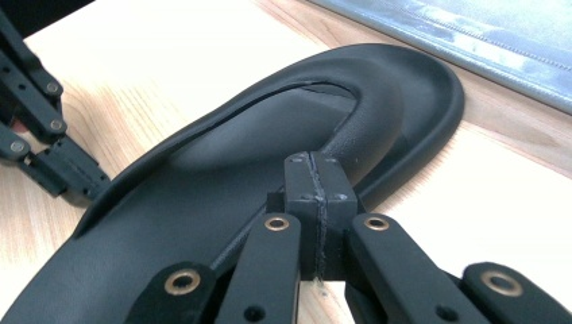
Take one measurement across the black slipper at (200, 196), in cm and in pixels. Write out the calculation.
True size ≈ 24.8 cm
Edges: (38, 273), (455, 78)
Apparent size = √((455 − 38)² + (273 − 78)²) = 460 px
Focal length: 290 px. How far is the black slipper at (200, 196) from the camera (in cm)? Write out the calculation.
Depth = focal length × true size / apparent size = 290 × 24.8 / 460 = 15.6 cm
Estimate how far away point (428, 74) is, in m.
0.175
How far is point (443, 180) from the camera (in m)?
0.158
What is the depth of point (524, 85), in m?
0.172
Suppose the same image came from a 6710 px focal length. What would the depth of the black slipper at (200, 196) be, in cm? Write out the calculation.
Depth = focal length × true size / apparent size = 6710 × 24.8 / 460 = 361.8 cm
